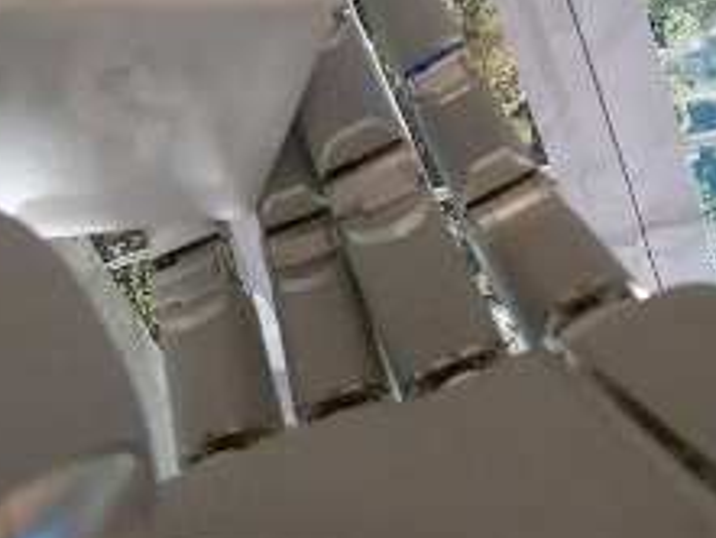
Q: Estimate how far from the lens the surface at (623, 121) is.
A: Around 0.609 m
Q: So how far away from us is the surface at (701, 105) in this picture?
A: Around 0.583 m
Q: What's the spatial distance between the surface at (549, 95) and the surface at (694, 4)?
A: Around 0.116 m
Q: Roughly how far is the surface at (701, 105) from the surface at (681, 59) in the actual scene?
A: Around 0.037 m
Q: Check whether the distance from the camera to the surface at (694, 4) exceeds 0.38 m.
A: Yep
